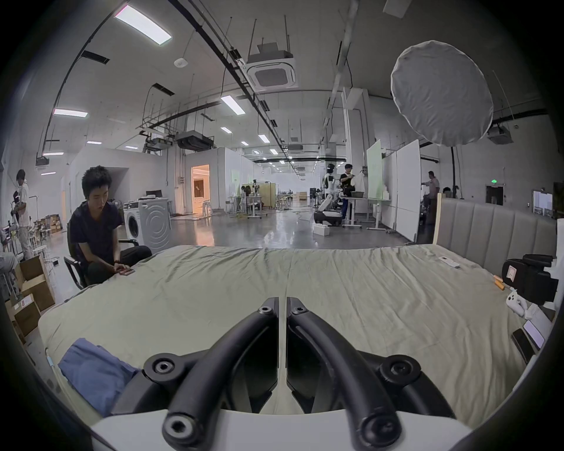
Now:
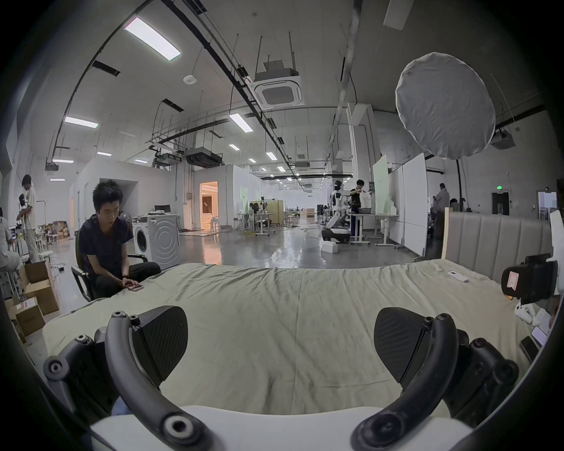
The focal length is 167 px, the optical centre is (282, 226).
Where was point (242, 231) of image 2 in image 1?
[234, 214]
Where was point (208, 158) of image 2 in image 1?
[199, 142]
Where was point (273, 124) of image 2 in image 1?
[266, 106]
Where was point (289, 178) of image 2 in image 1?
[282, 161]
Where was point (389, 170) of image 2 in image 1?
[383, 155]
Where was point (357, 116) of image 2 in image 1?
[352, 100]
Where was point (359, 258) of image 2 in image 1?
[351, 241]
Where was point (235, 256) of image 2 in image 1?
[228, 239]
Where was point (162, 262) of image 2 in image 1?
[154, 246]
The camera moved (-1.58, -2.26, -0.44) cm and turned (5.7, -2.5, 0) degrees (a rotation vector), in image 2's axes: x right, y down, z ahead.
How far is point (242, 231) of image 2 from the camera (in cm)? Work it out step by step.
In image 1: (234, 214)
Lens distortion: small
With the camera's turn undone = (234, 214) rotated by (-5.7, 2.5, 0) degrees = (242, 231)
Parallax in x = 242 - 242 = 0 px, too small to triangulate
Depth ≈ 654.5 cm
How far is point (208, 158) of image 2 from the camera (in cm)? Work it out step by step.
In image 1: (199, 142)
Lens distortion: too large to triangulate
Depth ≈ 635.5 cm
